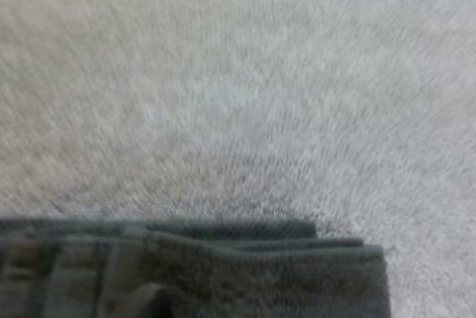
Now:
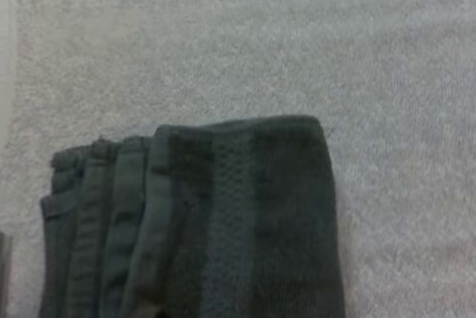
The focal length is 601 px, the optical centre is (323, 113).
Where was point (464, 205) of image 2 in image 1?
out of view
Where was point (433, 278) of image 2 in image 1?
out of view
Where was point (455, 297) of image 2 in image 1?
out of view
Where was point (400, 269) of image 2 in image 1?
out of view
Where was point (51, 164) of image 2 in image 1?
out of view
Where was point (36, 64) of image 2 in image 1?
out of view
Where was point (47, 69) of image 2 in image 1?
out of view
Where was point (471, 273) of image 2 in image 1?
out of view
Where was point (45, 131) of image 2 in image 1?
out of view
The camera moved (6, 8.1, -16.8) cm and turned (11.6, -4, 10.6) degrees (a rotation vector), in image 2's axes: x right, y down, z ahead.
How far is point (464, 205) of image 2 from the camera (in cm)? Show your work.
In image 1: out of view, so can't triangulate
Depth by eye ≈ 31.4 cm
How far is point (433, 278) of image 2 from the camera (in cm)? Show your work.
In image 1: out of view, so can't triangulate
Depth by eye ≈ 30.2 cm
